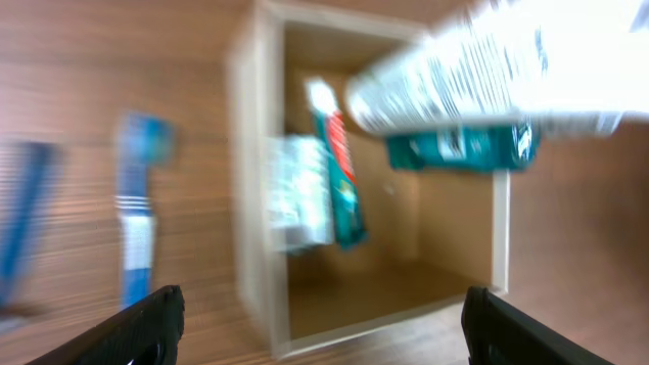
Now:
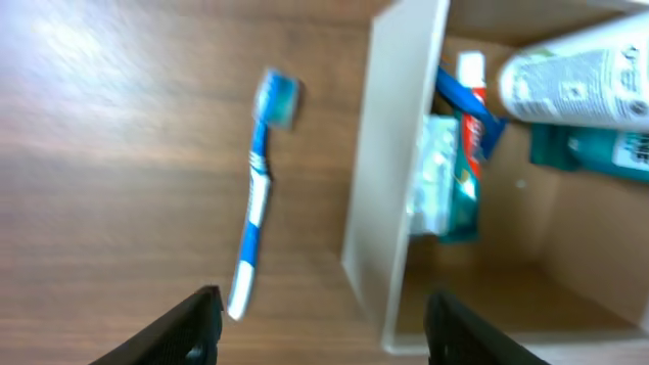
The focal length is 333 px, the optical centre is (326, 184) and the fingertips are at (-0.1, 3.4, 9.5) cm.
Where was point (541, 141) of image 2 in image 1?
[395, 150]
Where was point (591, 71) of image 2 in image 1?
[401, 86]
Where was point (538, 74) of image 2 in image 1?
[370, 93]
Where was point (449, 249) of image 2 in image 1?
[346, 256]
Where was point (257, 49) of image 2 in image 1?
[117, 94]
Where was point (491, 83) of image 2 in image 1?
[341, 105]
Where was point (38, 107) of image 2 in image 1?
out of view
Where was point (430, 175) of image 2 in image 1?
[304, 190]
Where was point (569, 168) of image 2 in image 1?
[417, 167]
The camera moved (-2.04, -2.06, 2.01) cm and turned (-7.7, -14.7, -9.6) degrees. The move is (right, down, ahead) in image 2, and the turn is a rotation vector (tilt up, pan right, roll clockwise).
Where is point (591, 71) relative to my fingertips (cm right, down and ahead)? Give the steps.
Match in image 1: (401, 86)
Lens distortion: small
Without the rotation = (401, 86) rotated by (7.7, 14.7, 9.6) degrees = (528, 46)
Disparity in x = 528 - 591 = -63 px
Pixels from centre = 528 - 326 = 202 px
Depth = (focal length × move right - pixels from centre × move ahead) / disparity = (333 × (-2.04) - 202 × 2.01) / (-63) = (-679.32 - 406.02) / (-63) = -1085.34 / (-63) = 17.2 cm
Right of the camera ≈ 13.9 cm
Down from the camera ≈ -5.9 cm
From the fingertips = (right, down, depth) - fingertips = (13.9, -5.9, 17.2) - (-0.1, 3.4, 9.5) = (14.0, -9.3, 7.7) cm
Would closing now pinch that exact spot? no
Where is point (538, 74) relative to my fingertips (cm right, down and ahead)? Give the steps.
Match in image 1: (370, 93)
Lens distortion: small
Without the rotation = (370, 93) rotated by (7.7, 14.7, 9.6) degrees = (488, 51)
Disparity in x = 488 - 538 = -50 px
Pixels from centre = 488 - 326 = 162 px
Depth = (focal length × move right - pixels from centre × move ahead) / disparity = (333 × (-2.04) - 162 × 2.01) / (-50) = (-679.32 - 325.62) / (-50) = -1004.94 / (-50) = 20.1 cm
Right of the camera ≈ 13.0 cm
Down from the camera ≈ -6.7 cm
From the fingertips = (right, down, depth) - fingertips = (13.0, -6.7, 20.1) - (-0.1, 3.4, 9.5) = (13.1, -10.1, 10.6) cm
Would closing now pinch that exact spot? no
